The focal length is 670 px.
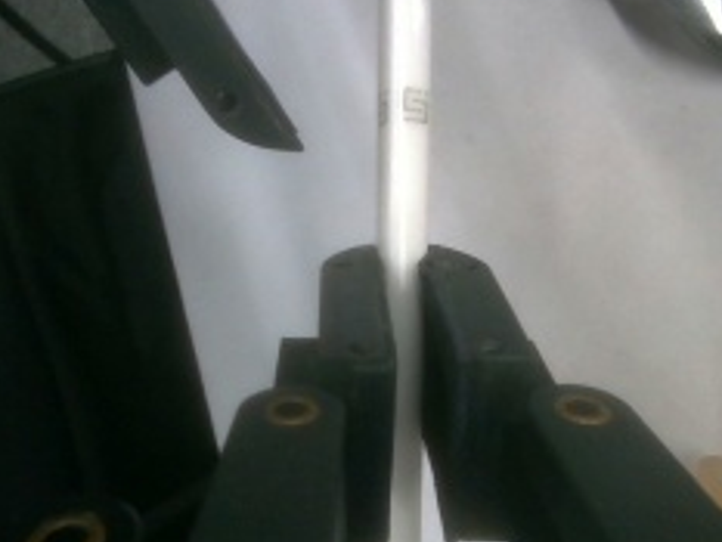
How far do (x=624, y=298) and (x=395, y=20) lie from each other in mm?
109

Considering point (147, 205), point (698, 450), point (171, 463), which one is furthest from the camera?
point (147, 205)

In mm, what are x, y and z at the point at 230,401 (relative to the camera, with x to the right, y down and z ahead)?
(-34, 33, 173)

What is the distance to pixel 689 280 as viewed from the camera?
0.550 ft

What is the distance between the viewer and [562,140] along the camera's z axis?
18.1 centimetres

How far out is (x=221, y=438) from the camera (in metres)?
0.17

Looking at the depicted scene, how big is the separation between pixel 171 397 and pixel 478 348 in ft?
0.61

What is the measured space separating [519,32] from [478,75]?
0.058ft

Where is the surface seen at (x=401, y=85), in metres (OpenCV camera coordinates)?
(0.005, -0.024, 0.086)

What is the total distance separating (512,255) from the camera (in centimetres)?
17.5

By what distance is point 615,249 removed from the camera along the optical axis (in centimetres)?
17.2

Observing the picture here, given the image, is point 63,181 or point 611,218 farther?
point 63,181

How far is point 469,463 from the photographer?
0.07m

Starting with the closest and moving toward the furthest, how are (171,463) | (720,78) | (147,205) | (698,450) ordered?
(698,450) < (720,78) < (171,463) < (147,205)

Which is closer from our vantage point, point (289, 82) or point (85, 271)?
point (289, 82)

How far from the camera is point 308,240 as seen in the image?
18.2 cm

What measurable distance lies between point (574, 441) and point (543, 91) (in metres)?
0.14

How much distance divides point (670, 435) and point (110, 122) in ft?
0.74

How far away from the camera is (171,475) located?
0.23 metres

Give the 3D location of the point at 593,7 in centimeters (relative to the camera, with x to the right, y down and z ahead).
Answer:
(6.6, -7.5, 19.0)

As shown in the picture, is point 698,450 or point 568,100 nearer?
point 698,450

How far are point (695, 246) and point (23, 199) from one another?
0.23 metres

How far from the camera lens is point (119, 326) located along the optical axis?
0.24 m
